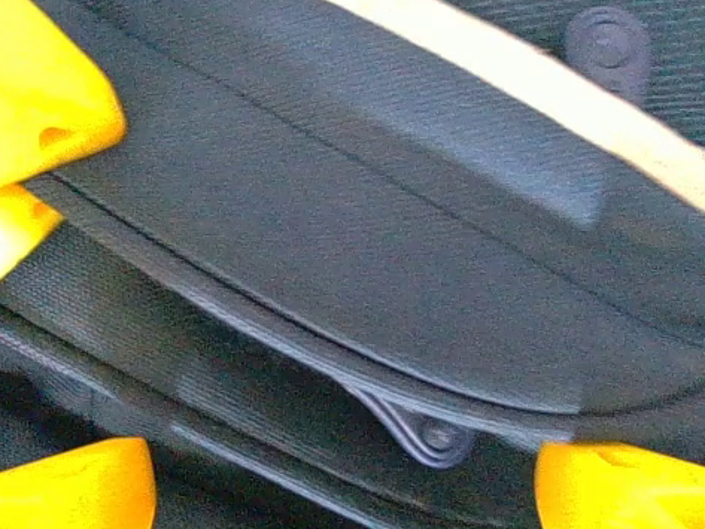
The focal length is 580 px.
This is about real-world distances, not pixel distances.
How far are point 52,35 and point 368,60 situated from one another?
0.05m

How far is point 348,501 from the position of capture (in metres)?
0.09

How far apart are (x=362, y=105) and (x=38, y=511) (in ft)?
0.23

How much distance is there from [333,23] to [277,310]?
0.150 ft

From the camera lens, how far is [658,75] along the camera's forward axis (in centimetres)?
8.6

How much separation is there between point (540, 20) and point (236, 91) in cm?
4.9

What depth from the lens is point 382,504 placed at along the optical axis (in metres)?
0.10

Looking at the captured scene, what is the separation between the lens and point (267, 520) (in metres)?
0.10

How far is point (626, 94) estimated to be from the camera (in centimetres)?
8.6

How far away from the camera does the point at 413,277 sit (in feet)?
0.28

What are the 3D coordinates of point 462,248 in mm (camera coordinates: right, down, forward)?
(16, -2, 83)

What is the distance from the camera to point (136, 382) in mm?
97

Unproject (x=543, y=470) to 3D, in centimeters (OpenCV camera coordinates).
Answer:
(3.0, 3.2, 9.3)

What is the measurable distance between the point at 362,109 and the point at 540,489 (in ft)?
0.22

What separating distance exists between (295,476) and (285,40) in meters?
0.07

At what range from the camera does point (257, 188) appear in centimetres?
9.2

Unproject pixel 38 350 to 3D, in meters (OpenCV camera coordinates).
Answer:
(-0.056, 0.015, 0.102)

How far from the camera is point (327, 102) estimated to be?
0.09m
